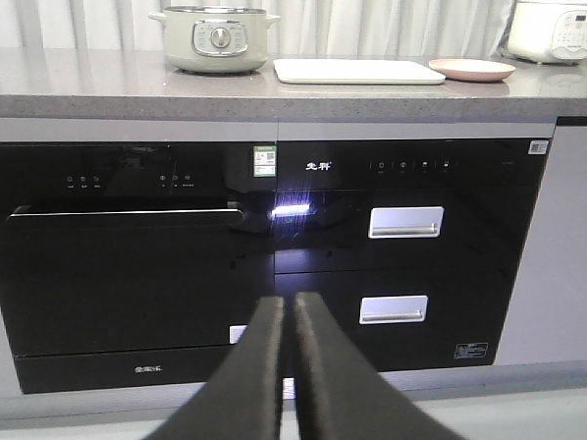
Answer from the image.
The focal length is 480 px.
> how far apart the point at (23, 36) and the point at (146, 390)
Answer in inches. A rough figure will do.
I get 42 in.
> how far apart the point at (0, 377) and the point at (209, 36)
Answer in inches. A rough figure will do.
I get 36 in.
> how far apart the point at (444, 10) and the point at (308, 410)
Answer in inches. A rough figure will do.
I get 65 in.
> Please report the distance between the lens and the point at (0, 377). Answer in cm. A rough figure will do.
Its depth is about 113 cm.
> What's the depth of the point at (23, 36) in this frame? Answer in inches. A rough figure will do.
56 in, roughly.
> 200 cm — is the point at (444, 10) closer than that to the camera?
yes
